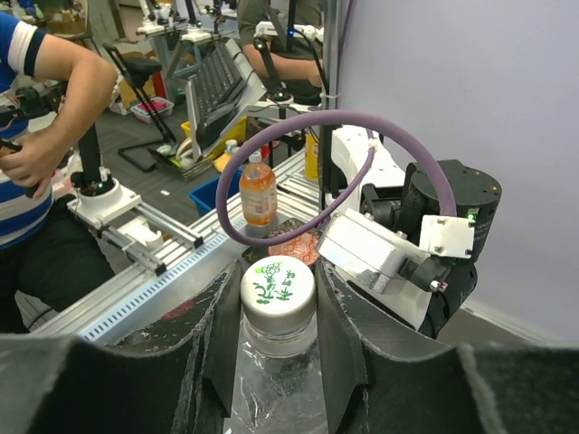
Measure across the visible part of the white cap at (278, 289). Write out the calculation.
Real size ≈ 3.0 cm
Edges: (278, 256), (278, 335)
Size in the image = 335 − 256 = 79 px
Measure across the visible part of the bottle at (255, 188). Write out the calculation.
Real size ≈ 9.3 cm
Edges: (240, 189), (276, 188)
Size in the image = √((276 − 240)² + (189 − 188)²) = 36 px
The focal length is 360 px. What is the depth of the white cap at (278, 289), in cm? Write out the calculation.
Depth = focal length × real size / size in the image = 360 × 3.0 / 79 = 13.7 cm
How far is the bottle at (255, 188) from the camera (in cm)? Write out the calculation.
Depth = focal length × real size / size in the image = 360 × 9.3 / 36 = 93.0 cm
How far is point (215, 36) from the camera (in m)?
2.70
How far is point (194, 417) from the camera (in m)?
0.07
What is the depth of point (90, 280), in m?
0.88
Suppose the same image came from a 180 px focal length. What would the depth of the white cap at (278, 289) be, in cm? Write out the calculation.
Depth = focal length × real size / size in the image = 180 × 3.0 / 79 = 6.8 cm
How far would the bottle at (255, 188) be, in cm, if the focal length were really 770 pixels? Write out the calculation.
Depth = focal length × real size / size in the image = 770 × 9.3 / 36 = 198.9 cm
